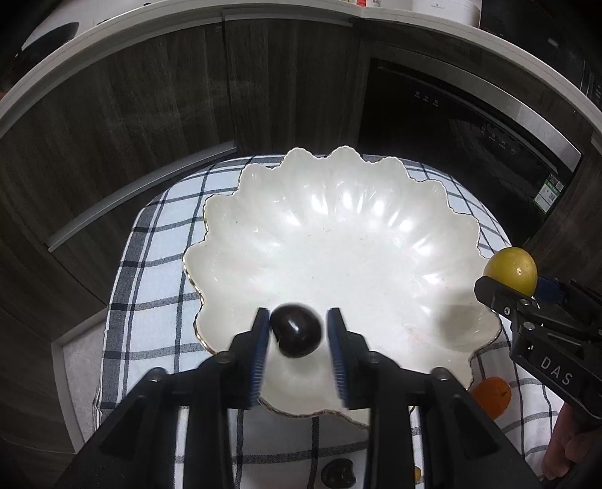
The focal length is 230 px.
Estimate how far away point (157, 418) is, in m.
0.04
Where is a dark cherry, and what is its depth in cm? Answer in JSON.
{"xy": [295, 326], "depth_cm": 10.6}
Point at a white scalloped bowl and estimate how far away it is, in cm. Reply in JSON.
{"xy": [343, 231], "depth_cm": 26.1}
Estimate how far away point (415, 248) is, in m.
0.24
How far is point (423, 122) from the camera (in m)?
0.45
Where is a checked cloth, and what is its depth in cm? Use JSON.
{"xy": [153, 306], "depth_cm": 20.1}
